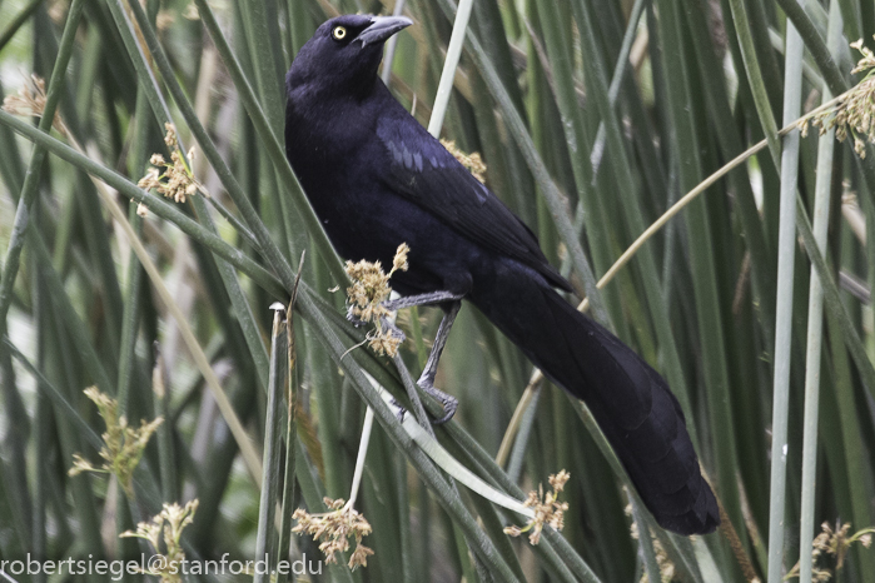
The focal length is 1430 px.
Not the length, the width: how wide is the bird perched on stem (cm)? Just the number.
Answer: 10.2
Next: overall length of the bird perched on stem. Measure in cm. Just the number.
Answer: 42.3
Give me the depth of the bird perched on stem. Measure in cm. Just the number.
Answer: 98.4
